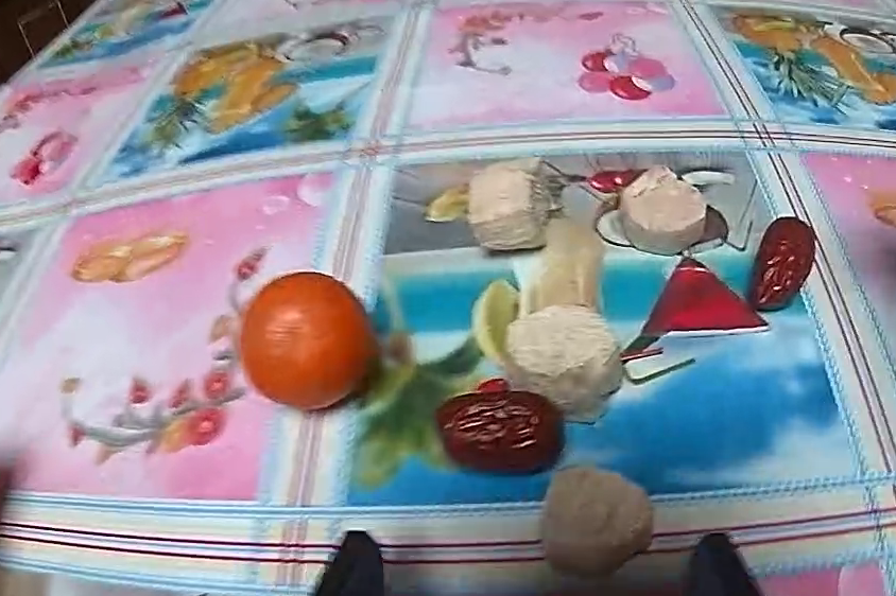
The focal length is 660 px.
<question>Which is horizontally closer to the right edge of the image, the small orange at (x=306, y=343) or the beige chunk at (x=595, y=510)?</question>
<answer>The beige chunk.</answer>
<question>If a finger tracing straight across the picture must touch the dark brown date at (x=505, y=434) before the small orange at (x=306, y=343), does it start from the left or right?</question>
<answer>Right.</answer>
<question>Poking the beige chunk so it moves away from the image's vertical centre line: right or left side?</question>
<answer>Left.</answer>
